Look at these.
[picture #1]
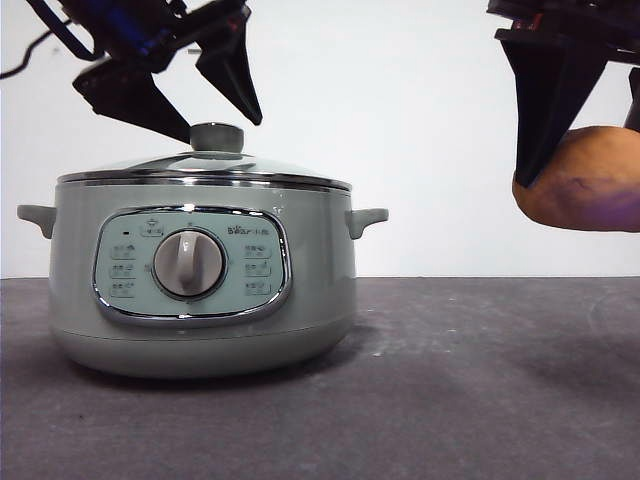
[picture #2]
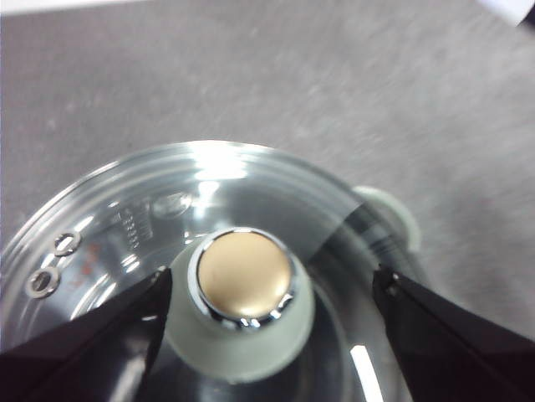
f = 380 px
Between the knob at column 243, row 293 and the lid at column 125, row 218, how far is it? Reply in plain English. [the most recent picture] Around 124 mm, point to point.
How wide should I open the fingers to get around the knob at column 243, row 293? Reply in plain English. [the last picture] Roughly 39 mm.
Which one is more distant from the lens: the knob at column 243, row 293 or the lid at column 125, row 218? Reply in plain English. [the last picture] It's the lid.
